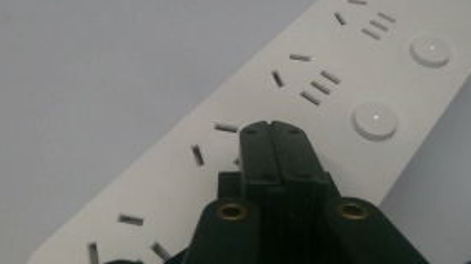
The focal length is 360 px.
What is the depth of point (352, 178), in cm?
11.3
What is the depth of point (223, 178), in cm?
10.1
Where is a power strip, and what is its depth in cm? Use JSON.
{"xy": [358, 75], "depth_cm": 13.5}
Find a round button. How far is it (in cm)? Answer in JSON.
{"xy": [375, 117], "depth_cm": 12.3}
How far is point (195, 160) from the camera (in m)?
0.117
